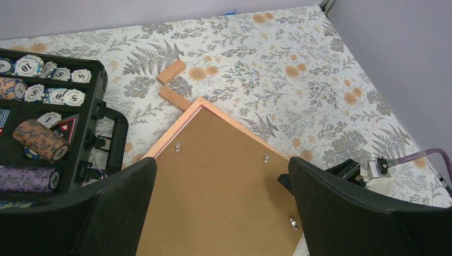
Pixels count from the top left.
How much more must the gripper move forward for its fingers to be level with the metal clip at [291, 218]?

77mm

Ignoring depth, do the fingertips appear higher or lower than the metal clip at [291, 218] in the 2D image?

higher

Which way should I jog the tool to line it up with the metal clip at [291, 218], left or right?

right

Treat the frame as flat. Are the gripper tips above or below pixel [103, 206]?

above

